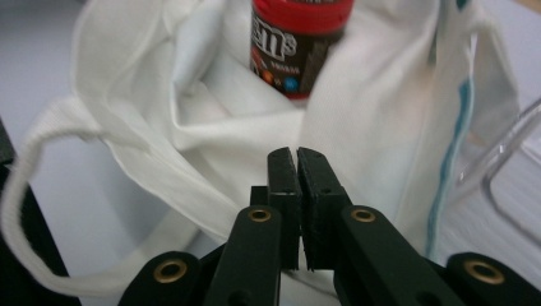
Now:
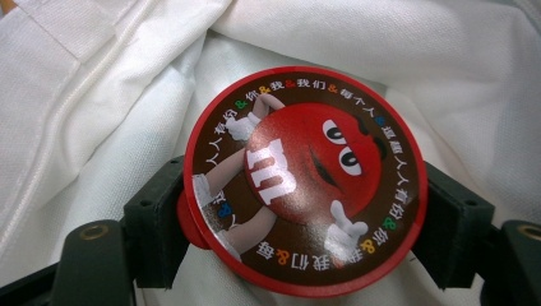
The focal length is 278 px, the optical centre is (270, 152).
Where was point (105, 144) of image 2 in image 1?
[185, 21]
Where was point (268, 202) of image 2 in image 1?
out of view
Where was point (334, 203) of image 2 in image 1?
out of view
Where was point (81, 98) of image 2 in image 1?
out of view
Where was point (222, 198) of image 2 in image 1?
out of view
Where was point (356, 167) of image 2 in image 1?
out of view
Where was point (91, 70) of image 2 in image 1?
out of view
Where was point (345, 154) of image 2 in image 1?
out of view
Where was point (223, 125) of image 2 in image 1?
out of view
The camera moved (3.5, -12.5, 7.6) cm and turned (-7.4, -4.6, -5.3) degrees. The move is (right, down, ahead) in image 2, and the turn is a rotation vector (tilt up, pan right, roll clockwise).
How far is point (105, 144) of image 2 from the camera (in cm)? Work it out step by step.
Match in image 1: (185, 21)
Lens distortion: small
Corrected for the turn = (185, 21) rotated by (7.4, 4.6, 5.3) degrees = (218, -30)
Parallax in y = -30 - 144 = -174 px
Pixels from centre = -30 - 152 = -182 px
Depth = (focal length * move down - pixels from centre * move ahead) / parallax = (278 * (-12.5) - (-182) * 7.6) / (-174) = (-3475 - (-1383.2)) / (-174) = -2091.8 / (-174) = 12.0 cm
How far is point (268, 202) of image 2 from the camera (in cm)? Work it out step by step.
Match in image 1: out of view, so can't triangulate
Depth by eye ~ 5.6 cm
